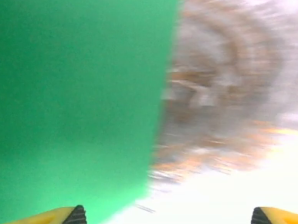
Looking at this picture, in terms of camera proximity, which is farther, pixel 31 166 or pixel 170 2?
pixel 31 166

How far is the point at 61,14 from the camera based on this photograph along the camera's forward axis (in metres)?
0.128

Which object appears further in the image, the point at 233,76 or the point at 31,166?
the point at 31,166

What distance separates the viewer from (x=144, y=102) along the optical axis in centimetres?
12.9

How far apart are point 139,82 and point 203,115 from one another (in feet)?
0.099

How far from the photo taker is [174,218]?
0.137 meters

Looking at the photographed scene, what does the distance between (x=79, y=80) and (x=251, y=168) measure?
0.271 ft

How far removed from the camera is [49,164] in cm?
14.1

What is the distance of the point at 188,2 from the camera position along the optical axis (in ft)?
0.389

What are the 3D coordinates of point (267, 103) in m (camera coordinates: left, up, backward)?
(-0.048, 0.003, -0.120)

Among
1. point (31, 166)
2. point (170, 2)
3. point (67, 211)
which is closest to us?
point (67, 211)

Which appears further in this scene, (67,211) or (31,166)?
(31,166)

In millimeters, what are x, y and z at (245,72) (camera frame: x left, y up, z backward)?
(-39, 16, -120)

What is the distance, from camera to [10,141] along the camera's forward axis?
0.460 feet

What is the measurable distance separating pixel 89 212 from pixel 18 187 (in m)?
0.035

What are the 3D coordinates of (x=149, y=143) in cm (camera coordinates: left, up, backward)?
(0.0, -1.4, -13.2)

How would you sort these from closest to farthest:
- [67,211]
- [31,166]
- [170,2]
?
1. [67,211]
2. [170,2]
3. [31,166]

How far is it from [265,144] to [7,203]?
0.393 ft

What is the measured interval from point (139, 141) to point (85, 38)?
49 millimetres

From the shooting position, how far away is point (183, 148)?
0.130m

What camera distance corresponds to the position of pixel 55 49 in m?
0.131

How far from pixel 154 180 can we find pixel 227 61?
0.060m

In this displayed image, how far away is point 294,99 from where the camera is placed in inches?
4.65
